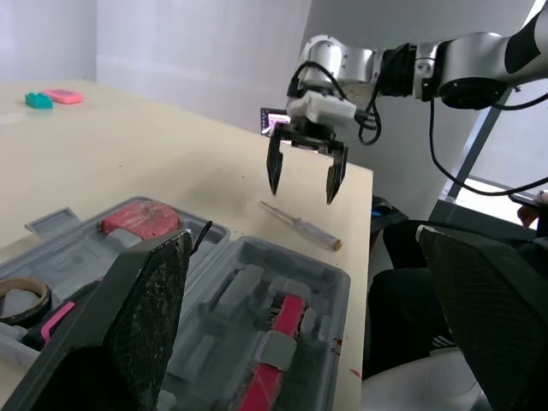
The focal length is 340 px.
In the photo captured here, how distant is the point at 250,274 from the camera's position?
28.8 centimetres

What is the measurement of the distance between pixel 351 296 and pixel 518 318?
0.25 meters

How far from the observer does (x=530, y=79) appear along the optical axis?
32.4 centimetres

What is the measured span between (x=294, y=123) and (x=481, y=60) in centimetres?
20.4

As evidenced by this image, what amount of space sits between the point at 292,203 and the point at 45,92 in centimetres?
57.9

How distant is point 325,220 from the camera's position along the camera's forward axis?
442 millimetres

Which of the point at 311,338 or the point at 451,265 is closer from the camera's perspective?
the point at 451,265

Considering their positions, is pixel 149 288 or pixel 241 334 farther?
pixel 241 334

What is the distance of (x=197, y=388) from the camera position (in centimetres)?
19.4

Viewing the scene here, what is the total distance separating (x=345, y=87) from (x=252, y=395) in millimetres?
351

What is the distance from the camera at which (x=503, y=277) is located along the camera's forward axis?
0.07 meters

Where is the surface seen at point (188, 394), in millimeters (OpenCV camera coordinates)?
(-51, 107, 190)

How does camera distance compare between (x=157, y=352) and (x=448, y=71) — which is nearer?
(x=157, y=352)

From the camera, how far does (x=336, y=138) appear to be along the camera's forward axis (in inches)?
14.98

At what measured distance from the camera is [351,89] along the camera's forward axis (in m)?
0.41

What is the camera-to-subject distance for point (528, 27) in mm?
307

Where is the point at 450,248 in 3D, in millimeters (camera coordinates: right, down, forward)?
(45, 11, 86)

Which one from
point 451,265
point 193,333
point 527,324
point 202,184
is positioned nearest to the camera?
point 527,324

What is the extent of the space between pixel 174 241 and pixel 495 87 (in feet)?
1.27

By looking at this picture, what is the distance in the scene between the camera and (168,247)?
0.277ft

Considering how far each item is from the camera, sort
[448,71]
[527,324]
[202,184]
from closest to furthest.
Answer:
[527,324] < [448,71] < [202,184]

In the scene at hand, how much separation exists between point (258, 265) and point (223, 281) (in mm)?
44

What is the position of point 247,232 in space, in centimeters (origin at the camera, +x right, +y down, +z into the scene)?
(-3.4, 2.8, 37.1)
